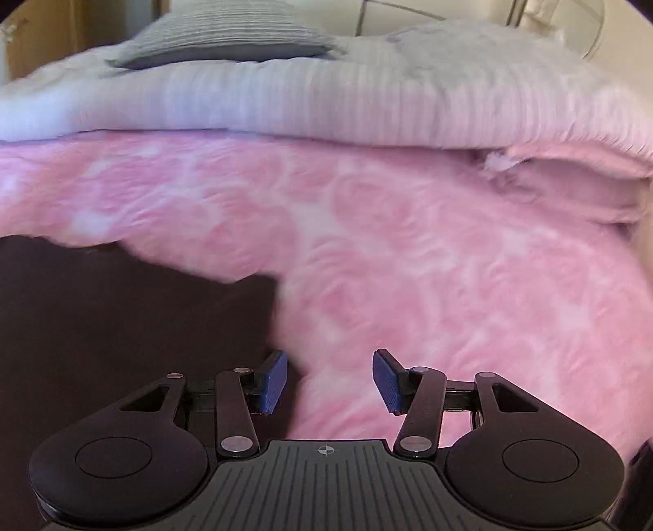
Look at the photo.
- distance between the surface at column 145, row 133 and the surface at column 438, row 309 (mm): 492
- distance between the surface at column 542, row 130 and the surface at column 544, row 347 (mm): 309
- distance between the surface at column 212, row 54 and the surface at column 471, row 120 (mm): 416
